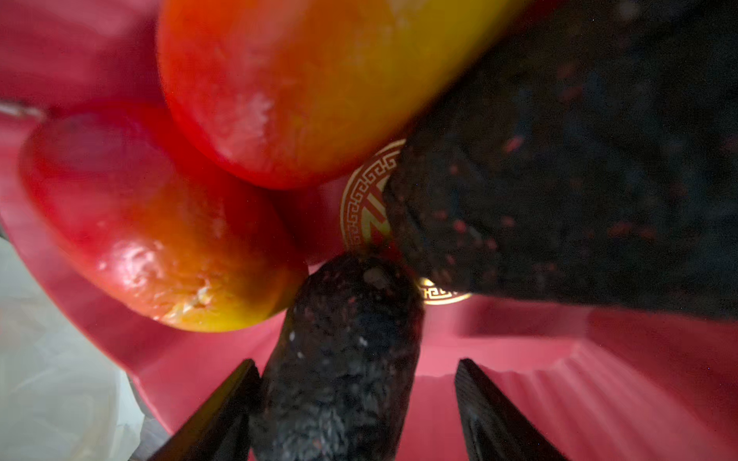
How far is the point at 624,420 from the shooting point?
0.089 m

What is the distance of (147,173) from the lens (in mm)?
57

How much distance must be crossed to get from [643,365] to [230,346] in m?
0.151

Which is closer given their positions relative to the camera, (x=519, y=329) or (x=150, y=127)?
(x=150, y=127)

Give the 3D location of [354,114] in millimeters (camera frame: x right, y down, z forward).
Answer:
(-3, -19, 44)

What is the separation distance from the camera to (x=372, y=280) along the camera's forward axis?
0.236ft

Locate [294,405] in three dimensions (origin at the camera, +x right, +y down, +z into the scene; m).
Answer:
(-0.019, 0.041, 0.067)

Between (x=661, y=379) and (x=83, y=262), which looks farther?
(x=661, y=379)

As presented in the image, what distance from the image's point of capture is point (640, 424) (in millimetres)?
86

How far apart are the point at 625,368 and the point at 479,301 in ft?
0.150

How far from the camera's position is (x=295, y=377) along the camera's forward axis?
69 millimetres

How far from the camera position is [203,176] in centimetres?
6.2

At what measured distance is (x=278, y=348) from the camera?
7.9 cm

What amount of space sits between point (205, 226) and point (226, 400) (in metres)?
0.046

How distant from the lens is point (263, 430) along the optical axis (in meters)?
0.070

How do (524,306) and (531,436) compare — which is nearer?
(531,436)

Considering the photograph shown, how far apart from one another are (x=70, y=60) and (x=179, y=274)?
5.8cm

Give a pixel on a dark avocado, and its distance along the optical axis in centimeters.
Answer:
(340, 352), 6.6 centimeters
